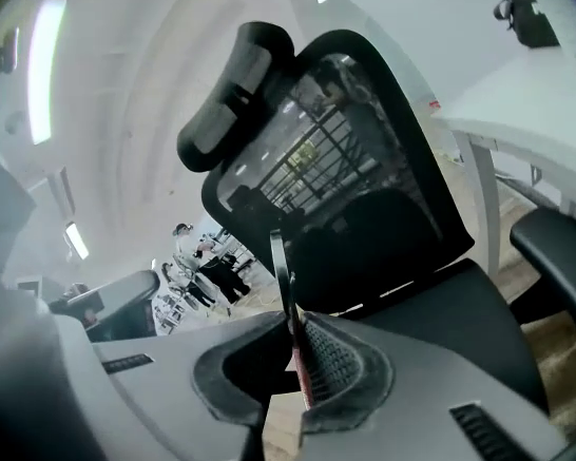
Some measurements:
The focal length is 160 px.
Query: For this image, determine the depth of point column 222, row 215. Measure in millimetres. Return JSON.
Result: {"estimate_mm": 426}
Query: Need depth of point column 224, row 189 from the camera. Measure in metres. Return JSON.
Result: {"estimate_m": 0.396}
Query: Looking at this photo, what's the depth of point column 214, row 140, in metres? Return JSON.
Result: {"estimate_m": 0.336}
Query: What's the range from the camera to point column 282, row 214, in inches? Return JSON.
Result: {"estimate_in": 14.2}
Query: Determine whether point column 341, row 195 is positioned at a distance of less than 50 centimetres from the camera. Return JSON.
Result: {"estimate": true}
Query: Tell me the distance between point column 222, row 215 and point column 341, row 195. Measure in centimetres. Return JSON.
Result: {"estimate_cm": 31.3}
